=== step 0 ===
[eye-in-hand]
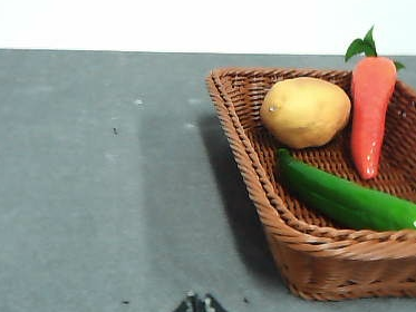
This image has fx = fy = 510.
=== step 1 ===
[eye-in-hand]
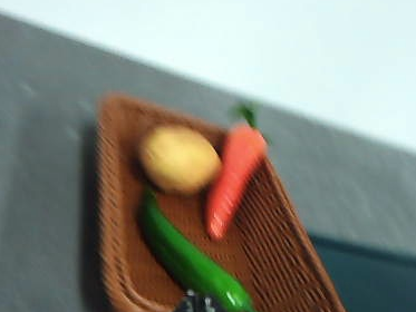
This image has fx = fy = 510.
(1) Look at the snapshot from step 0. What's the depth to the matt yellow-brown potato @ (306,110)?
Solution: 43.7 centimetres
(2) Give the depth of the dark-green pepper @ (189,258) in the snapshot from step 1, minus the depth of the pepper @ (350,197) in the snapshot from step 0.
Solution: 5.6 centimetres
